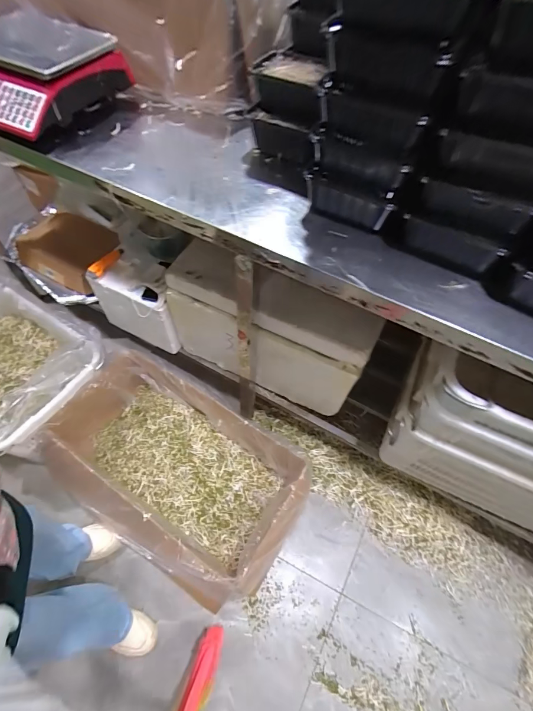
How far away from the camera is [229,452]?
116.6cm

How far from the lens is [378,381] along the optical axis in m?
1.221

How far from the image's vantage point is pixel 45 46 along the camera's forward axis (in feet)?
2.761

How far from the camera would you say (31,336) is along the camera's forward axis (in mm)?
1220

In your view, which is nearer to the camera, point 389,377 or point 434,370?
point 434,370

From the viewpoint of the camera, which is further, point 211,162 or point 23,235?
point 23,235

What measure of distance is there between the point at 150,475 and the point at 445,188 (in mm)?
1059

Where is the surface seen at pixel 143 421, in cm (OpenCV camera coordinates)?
(-45.0, 25.5, 118.4)

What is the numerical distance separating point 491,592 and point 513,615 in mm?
77

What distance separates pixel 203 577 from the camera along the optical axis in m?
0.795

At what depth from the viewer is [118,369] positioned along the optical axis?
45.29 inches

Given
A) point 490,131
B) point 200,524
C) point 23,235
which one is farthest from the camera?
point 23,235

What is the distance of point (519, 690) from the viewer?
860 mm

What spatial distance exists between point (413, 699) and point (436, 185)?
4.054ft

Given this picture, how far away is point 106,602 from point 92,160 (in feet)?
3.503

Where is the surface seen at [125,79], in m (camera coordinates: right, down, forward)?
(-0.316, -0.591, 0.822)

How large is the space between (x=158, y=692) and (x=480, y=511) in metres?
1.029

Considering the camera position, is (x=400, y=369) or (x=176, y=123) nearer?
(x=176, y=123)

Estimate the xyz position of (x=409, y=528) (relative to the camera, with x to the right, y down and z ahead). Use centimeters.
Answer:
(47.4, 58.9, 108.6)

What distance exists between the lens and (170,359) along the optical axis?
1.264 metres

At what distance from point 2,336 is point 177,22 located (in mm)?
1098

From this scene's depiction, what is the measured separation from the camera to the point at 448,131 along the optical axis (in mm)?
504

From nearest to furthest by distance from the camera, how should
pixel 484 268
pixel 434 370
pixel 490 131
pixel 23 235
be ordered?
pixel 490 131 < pixel 484 268 < pixel 434 370 < pixel 23 235
